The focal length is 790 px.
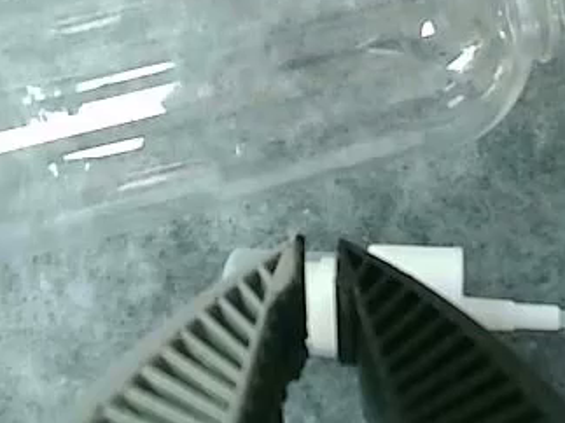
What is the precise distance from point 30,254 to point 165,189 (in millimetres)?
28

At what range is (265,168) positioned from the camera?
0.485 ft

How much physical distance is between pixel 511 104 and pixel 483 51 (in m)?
0.01

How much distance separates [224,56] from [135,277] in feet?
0.15

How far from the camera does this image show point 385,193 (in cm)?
14.3

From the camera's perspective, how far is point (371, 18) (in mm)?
146

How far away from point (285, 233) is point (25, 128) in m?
0.06

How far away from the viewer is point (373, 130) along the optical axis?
0.473 ft

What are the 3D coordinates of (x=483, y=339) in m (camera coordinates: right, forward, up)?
(0.026, 0.102, -0.017)

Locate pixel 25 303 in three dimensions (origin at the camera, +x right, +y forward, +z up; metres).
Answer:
(-0.047, 0.155, -0.017)

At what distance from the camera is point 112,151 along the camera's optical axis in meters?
0.15

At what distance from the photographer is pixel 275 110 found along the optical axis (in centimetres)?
14.9

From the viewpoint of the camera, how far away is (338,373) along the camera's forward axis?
142 millimetres

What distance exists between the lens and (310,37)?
0.15 metres

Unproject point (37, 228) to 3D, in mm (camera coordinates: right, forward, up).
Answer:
(-45, 157, -3)

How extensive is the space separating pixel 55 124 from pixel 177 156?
0.03m

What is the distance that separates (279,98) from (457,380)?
0.07 m

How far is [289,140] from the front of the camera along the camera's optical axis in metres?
0.15
